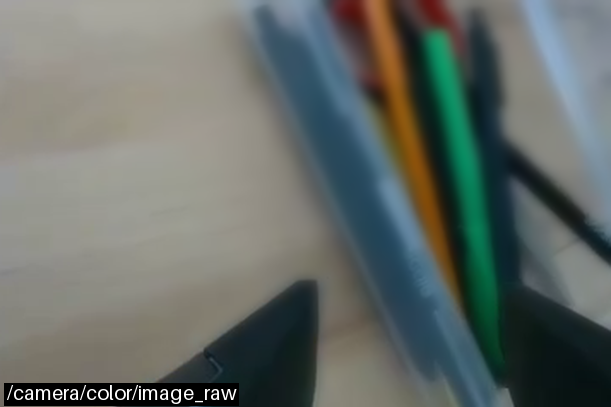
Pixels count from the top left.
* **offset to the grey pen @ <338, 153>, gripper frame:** left 0.7 inches / up 0.3 inches / forward 3.6 inches
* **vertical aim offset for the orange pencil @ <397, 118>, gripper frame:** up 0.7 inches
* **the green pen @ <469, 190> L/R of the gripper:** right
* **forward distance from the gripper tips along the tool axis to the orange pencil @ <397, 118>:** 4.2 inches
